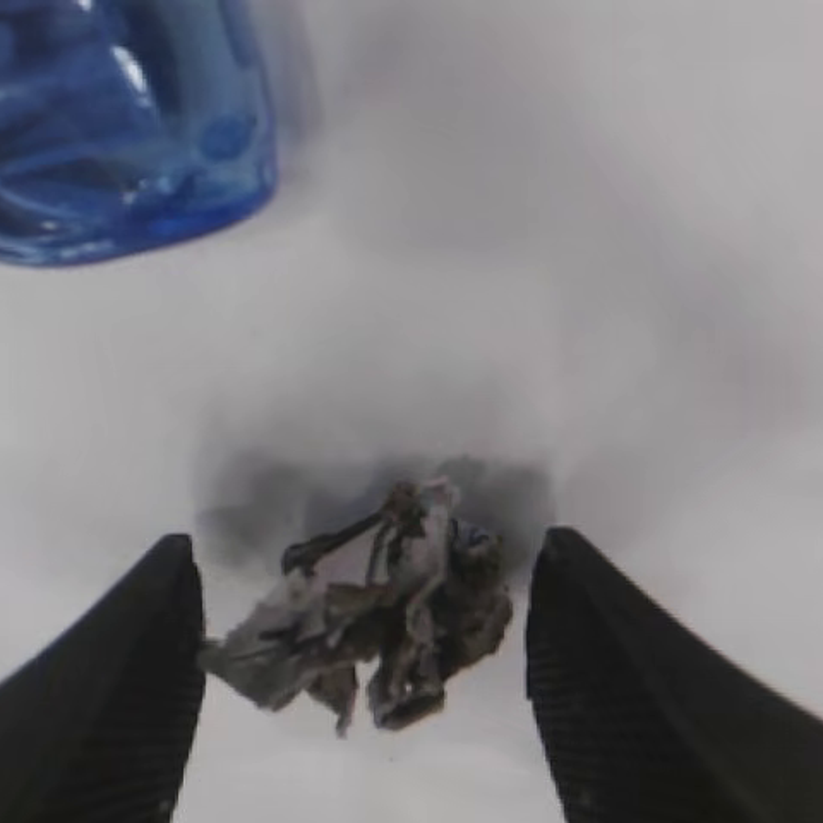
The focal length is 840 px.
What distance separates the crumpled paper ball from the camera? Answer: 10.8 cm
